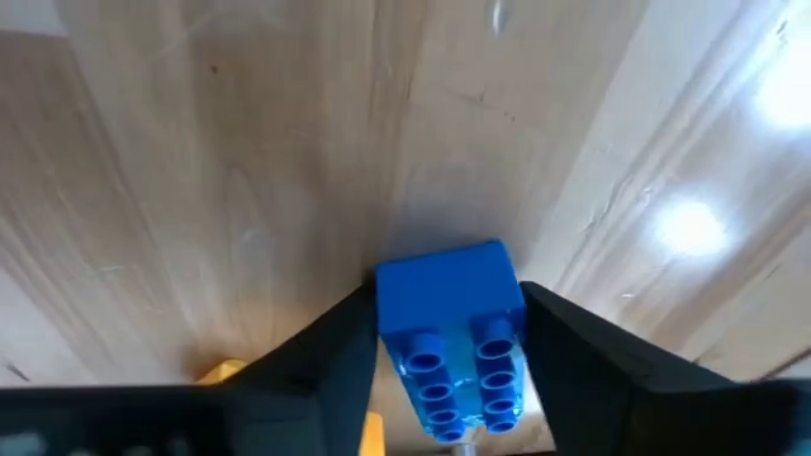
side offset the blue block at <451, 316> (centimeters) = 0.2 to the left
